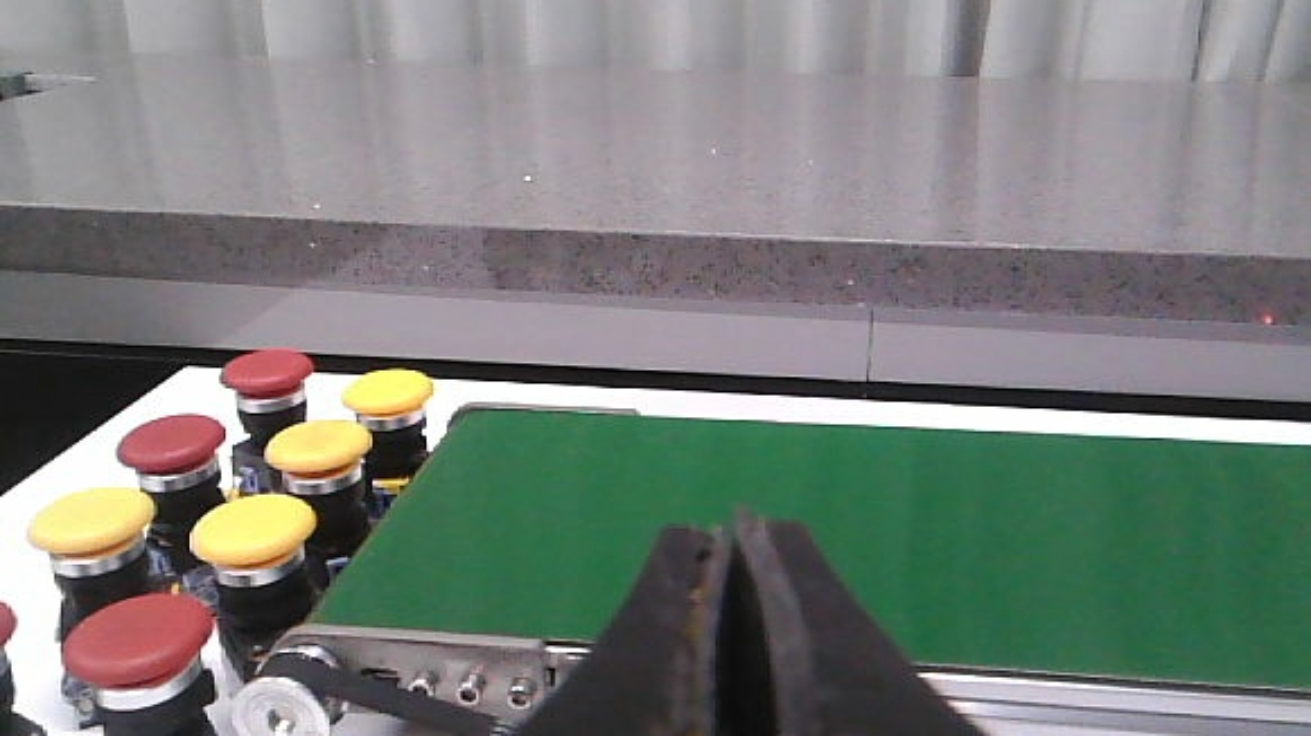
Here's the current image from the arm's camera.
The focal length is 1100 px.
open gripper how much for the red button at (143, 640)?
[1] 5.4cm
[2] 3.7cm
[2]
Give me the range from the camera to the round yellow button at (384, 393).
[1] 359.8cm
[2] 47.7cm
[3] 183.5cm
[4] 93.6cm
[2]
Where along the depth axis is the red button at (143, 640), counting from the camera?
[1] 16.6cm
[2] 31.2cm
[2]
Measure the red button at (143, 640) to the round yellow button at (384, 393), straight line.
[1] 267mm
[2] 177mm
[2]
